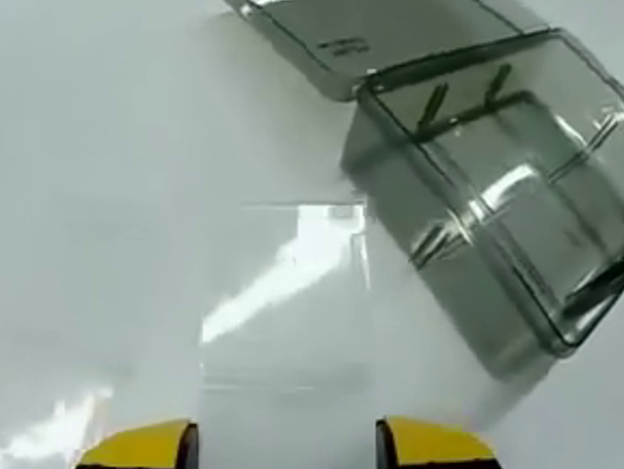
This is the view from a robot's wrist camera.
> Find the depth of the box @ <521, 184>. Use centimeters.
20.7
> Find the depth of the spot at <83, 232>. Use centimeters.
15.5
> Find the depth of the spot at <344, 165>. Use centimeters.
18.9
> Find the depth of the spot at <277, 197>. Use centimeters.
17.7
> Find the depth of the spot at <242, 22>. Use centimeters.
23.0
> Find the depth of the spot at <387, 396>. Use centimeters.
14.8
